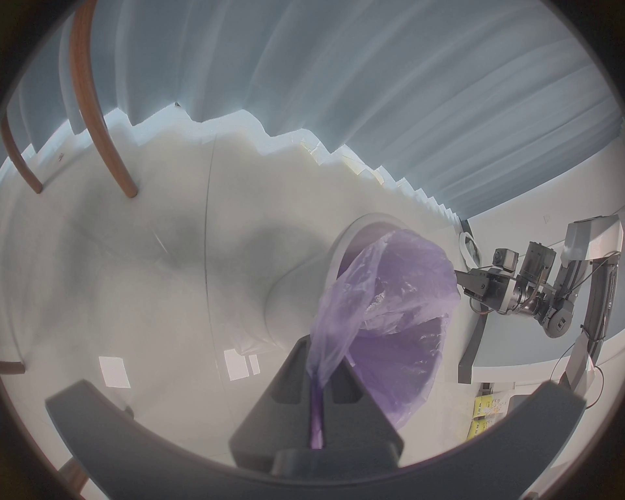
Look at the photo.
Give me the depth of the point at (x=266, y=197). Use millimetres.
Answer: 393 mm or so.
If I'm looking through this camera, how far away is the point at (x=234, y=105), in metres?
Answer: About 0.348 m from the camera.
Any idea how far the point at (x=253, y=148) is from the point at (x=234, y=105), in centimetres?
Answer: They're about 13.9 cm apart.
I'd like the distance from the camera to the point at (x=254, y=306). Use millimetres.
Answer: Estimated at 308 mm.
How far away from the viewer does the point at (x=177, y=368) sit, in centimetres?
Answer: It's 20.1 cm away.
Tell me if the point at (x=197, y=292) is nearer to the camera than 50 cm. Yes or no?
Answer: yes
